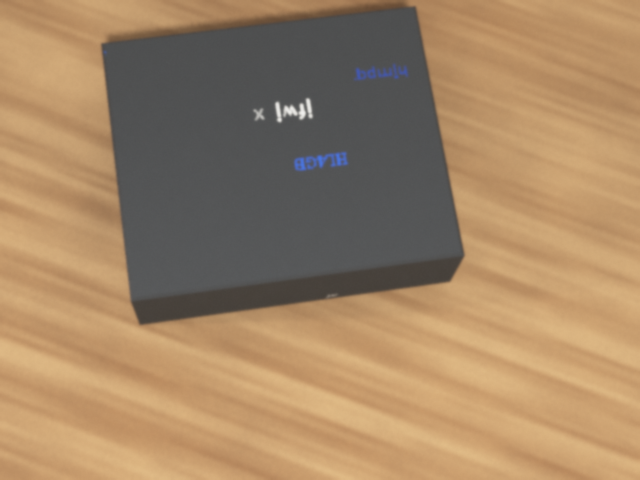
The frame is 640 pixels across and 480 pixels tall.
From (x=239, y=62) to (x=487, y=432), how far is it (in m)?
0.12

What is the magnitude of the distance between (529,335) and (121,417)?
11.3 centimetres

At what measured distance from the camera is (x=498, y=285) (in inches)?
13.71

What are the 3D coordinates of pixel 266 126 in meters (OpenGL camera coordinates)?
(-0.014, 0.030, -0.330)

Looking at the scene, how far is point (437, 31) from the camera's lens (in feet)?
1.22

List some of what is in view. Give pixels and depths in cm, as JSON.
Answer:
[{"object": "box", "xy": [279, 164], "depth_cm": 32.7}]

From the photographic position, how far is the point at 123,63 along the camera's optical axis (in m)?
0.33

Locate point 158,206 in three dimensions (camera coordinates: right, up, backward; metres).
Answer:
(-0.041, 0.009, -0.322)

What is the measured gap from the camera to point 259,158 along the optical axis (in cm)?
32.7

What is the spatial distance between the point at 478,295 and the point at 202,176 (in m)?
0.08

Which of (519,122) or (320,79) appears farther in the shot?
(519,122)

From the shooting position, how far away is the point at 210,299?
0.33m

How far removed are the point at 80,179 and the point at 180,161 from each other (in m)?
0.04

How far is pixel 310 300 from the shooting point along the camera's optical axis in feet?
1.12

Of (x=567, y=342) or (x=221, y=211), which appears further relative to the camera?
(x=567, y=342)

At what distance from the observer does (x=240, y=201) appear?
1.060 ft

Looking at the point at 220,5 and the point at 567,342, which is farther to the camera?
the point at 220,5

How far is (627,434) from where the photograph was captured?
338mm
